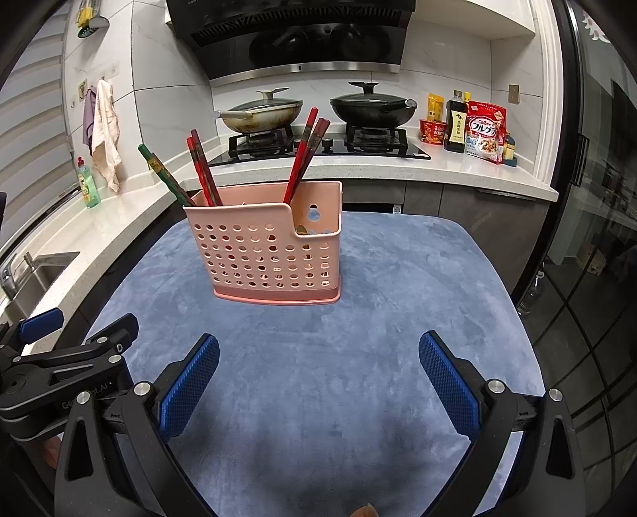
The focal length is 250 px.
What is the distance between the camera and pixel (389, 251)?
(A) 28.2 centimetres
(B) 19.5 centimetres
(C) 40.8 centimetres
(C) 40.8 centimetres
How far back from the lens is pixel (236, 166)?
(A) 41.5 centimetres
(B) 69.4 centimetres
(B) 69.4 centimetres
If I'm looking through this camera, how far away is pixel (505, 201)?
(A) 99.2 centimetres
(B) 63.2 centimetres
(B) 63.2 centimetres
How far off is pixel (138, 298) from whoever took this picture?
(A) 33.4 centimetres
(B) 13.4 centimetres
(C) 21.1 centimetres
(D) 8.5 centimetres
(A) 33.4 centimetres
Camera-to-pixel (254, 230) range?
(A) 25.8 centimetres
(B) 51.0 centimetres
(A) 25.8 centimetres
